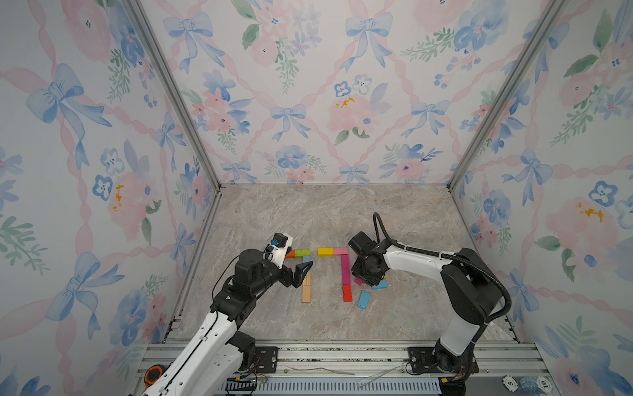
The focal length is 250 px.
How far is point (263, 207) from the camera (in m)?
1.154
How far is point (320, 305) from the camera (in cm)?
86.8
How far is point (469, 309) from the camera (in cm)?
48.3
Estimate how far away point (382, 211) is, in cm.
113.6
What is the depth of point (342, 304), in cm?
87.3
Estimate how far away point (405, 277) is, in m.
0.938
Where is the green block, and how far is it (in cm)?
(299, 253), 98.3 cm
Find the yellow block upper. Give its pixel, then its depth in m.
(321, 251), 0.989 m
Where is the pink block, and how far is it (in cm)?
(337, 251), 99.1 cm
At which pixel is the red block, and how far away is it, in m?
(347, 296), 0.886 m
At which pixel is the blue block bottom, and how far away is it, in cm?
(363, 302), 86.6 cm
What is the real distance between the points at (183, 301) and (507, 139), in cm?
133.4
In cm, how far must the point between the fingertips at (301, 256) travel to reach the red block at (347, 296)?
25.8
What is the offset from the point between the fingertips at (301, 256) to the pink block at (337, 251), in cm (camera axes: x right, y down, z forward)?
12.7, 2.4, 22.5
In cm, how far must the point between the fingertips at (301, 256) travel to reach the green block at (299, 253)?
22.0
